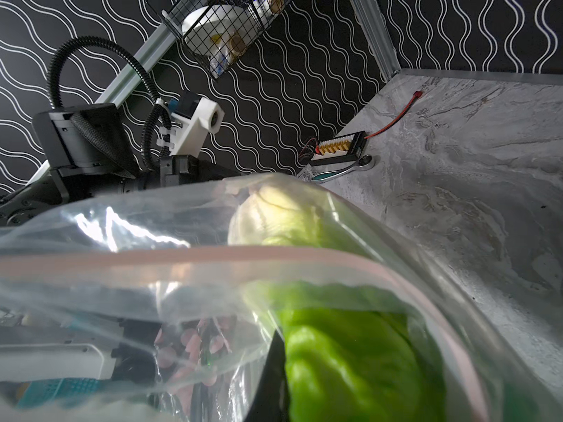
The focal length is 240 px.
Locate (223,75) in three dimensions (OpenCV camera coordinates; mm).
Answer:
(-128, -284, 533)

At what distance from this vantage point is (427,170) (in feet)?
1.23

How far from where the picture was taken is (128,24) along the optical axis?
446 millimetres

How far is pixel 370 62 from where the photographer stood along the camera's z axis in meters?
0.62

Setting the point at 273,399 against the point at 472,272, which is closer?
the point at 273,399

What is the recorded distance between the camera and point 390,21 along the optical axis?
0.52 m

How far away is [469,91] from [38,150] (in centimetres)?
83.1

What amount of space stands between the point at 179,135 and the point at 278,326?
0.28 meters

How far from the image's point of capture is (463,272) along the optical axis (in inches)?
10.63

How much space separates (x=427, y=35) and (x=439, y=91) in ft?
0.40

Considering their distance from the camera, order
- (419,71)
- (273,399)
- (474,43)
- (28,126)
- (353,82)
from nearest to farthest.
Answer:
1. (273,399)
2. (474,43)
3. (28,126)
4. (419,71)
5. (353,82)

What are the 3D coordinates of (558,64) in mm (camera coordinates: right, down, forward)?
(414, -203, 329)

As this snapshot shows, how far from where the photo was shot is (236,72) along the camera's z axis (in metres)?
0.54

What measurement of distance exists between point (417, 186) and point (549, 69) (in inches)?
10.12

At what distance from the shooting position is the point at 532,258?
0.778ft

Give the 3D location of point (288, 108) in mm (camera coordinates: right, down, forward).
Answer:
(20, -249, 611)

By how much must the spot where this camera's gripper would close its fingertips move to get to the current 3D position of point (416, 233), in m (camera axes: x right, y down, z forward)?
(0.190, -0.019, 0.236)

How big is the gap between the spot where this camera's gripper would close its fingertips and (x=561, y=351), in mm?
266

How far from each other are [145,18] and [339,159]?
17.72 inches

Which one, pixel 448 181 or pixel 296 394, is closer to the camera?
pixel 296 394

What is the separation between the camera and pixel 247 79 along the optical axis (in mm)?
552

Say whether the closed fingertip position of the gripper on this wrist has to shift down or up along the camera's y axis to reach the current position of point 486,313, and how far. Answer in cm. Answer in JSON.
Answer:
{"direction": "down", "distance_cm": 5.1}

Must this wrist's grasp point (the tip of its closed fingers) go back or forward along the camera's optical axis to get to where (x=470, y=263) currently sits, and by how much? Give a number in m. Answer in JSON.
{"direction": "forward", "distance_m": 0.174}

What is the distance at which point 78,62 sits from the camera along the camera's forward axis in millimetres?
452

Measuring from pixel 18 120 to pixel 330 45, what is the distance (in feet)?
2.17

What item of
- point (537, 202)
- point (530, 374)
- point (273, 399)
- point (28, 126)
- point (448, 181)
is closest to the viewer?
point (273, 399)

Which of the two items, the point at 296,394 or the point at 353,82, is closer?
the point at 296,394
